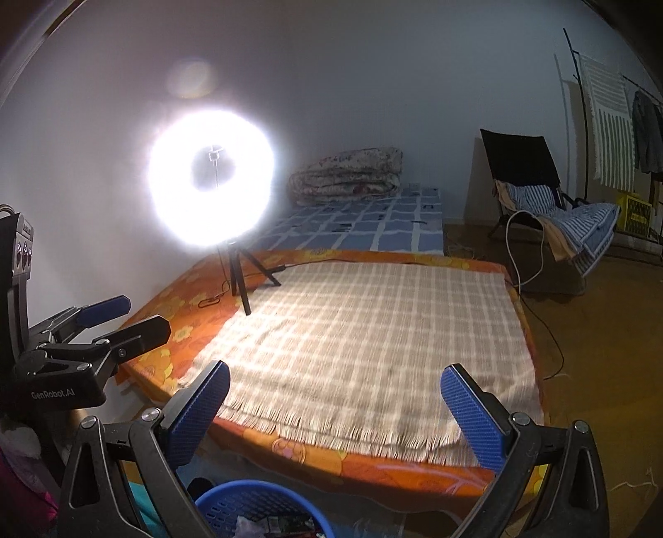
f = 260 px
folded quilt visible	Yes
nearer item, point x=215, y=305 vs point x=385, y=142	Point x=215, y=305
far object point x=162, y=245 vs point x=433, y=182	Point x=433, y=182
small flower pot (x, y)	Not in frame
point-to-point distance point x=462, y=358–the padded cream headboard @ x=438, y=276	Padded cream headboard not visible
